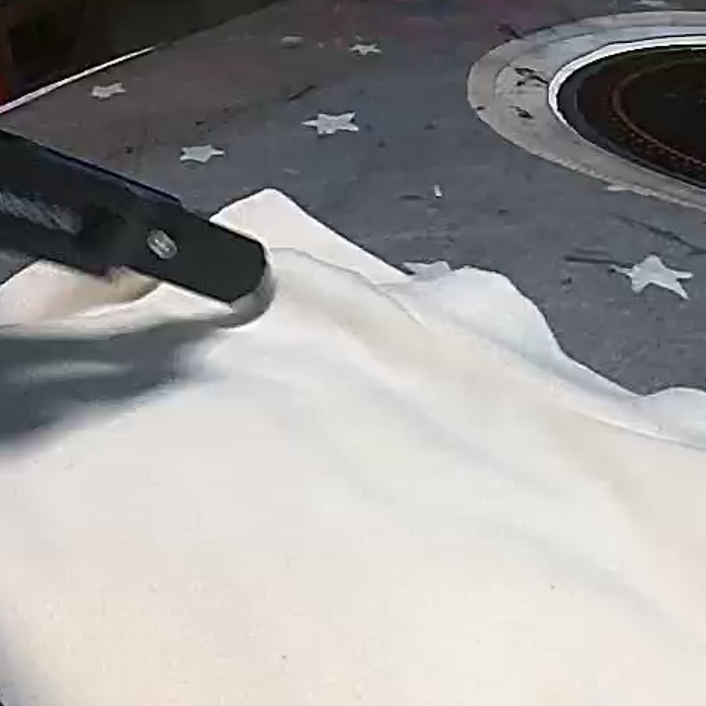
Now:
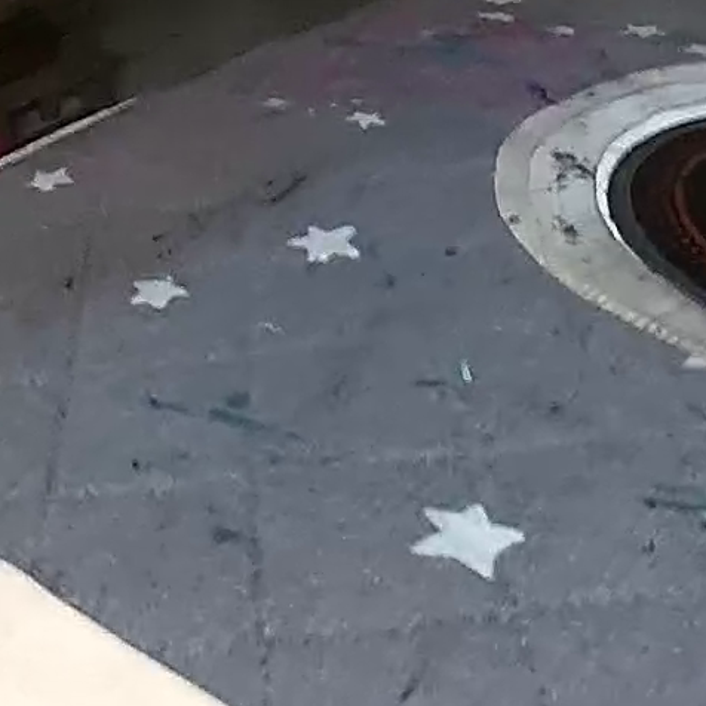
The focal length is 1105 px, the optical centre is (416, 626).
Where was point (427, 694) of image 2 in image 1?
hidden
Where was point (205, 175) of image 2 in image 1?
[234, 86]
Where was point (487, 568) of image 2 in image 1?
hidden
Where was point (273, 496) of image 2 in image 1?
hidden
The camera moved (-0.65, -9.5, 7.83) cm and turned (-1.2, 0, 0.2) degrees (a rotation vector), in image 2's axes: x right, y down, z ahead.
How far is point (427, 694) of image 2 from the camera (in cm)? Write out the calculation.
Same point in image 1: hidden, so can't triangulate
Depth by eye ≈ 22.0 cm
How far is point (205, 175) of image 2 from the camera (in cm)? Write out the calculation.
Same point in image 1: (234, 86)
Lens distortion: too large to triangulate
Depth by eye ≈ 40.0 cm
